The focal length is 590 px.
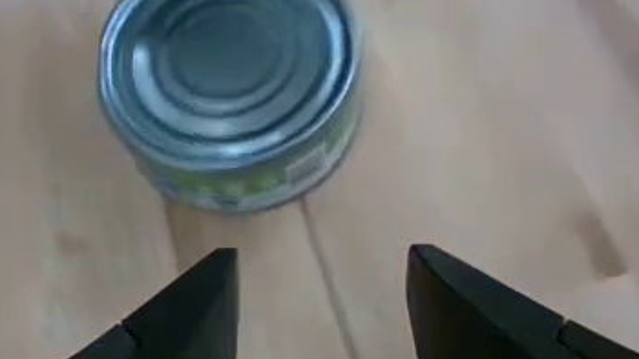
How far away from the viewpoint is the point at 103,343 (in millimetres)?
68

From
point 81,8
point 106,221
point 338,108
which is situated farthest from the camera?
point 81,8

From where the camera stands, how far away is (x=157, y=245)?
0.634 ft

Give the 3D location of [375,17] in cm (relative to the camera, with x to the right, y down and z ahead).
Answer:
(2.0, -6.1, 22.4)

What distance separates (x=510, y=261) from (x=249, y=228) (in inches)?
3.25

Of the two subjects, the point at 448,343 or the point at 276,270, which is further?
the point at 276,270

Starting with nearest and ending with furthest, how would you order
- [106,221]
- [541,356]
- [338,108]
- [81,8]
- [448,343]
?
[541,356], [448,343], [338,108], [106,221], [81,8]

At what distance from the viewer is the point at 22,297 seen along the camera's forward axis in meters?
0.188

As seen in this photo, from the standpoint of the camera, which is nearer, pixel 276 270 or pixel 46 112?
pixel 276 270

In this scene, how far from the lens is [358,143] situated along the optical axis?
20.5 cm

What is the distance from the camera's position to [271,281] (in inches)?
7.38

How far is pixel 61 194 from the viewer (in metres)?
0.202

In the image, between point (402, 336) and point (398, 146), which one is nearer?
point (402, 336)

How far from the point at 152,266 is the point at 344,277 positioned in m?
0.062

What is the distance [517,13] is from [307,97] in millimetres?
96

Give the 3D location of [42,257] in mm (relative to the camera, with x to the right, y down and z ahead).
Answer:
(-93, 26, 193)

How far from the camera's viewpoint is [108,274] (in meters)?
0.190

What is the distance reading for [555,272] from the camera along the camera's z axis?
186mm

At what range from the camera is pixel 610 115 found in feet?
0.673

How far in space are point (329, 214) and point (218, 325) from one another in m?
0.114

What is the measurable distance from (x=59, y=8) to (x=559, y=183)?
7.81 inches

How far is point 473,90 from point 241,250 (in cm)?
9.7

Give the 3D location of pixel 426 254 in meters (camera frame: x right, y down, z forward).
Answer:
(0.018, 0.013, 0.103)
